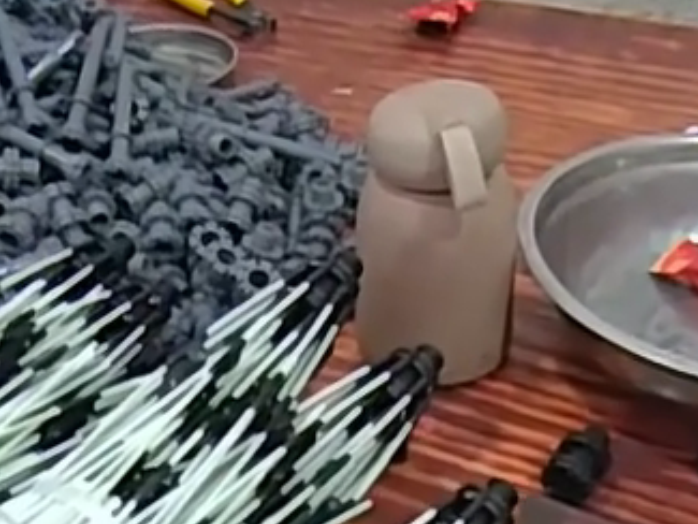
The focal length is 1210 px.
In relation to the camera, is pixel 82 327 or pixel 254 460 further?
pixel 82 327

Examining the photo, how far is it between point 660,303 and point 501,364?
11.3cm

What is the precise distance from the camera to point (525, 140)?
2.842 feet

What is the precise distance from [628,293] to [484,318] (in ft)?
0.418

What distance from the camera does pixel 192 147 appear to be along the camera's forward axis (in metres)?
0.771

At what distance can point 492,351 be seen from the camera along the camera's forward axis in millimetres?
628

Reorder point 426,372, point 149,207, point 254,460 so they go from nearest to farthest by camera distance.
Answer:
point 254,460, point 426,372, point 149,207

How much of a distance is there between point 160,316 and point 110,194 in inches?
6.19

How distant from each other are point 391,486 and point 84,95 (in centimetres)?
34.3

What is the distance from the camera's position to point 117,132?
0.753 metres

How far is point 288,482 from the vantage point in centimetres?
45.9

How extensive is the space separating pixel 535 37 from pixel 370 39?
13.8 cm

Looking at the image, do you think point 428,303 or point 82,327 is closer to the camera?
point 82,327

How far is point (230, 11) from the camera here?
110.7 cm

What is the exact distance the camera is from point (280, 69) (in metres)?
1.011

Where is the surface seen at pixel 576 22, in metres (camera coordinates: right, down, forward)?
(0.196, -0.207, 1.081)

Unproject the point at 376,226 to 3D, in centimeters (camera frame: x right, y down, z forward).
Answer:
(1.4, -1.7, 60.4)

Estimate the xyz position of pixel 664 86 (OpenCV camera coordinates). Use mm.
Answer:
(240, -133, 954)

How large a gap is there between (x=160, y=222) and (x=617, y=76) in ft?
1.424

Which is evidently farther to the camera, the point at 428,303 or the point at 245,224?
the point at 245,224

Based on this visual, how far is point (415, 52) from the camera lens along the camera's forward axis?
1.027 m

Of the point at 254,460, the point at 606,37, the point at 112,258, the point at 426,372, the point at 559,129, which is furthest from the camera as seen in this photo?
the point at 606,37

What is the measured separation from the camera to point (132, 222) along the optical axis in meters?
0.713
